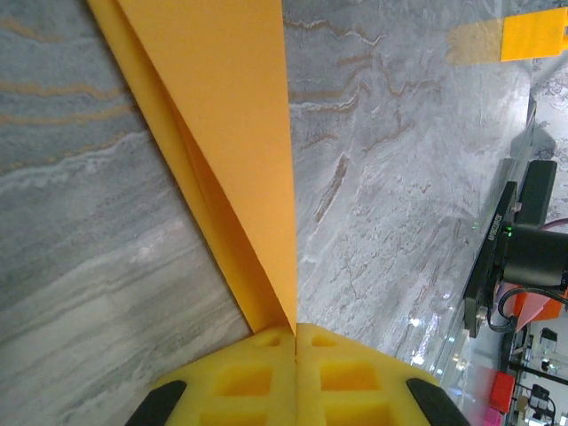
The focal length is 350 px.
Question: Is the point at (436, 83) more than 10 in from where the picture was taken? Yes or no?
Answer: no

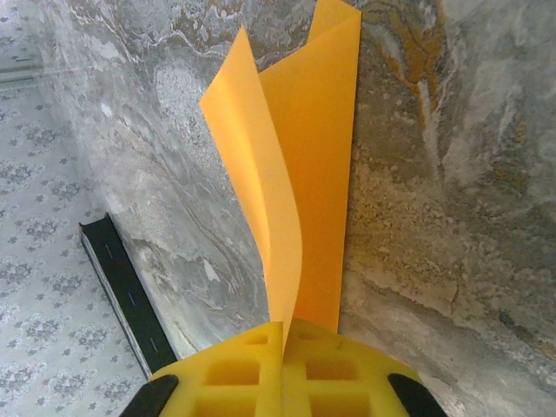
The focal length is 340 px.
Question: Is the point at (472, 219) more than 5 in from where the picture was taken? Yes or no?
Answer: no

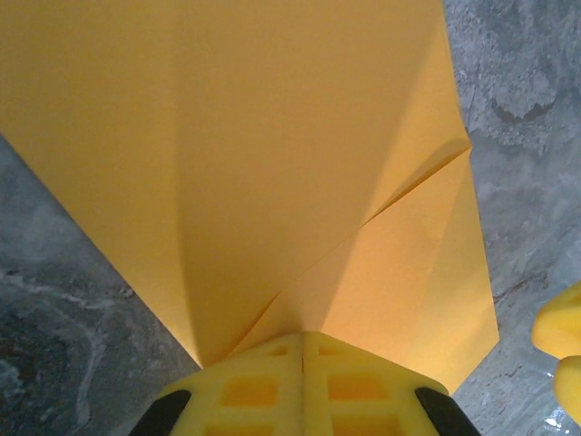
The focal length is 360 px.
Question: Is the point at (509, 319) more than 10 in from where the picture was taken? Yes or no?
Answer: no

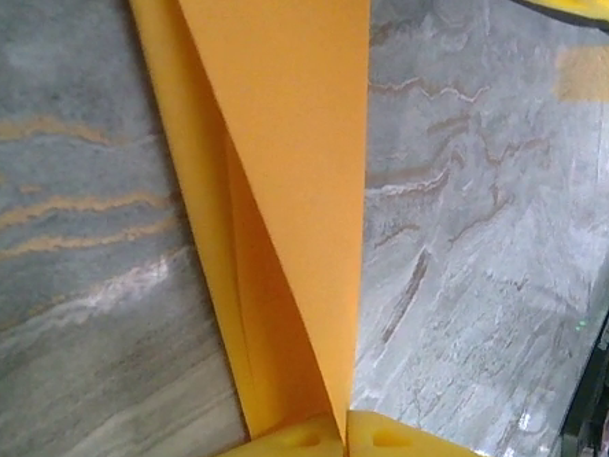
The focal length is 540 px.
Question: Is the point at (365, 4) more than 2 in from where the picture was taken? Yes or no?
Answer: yes

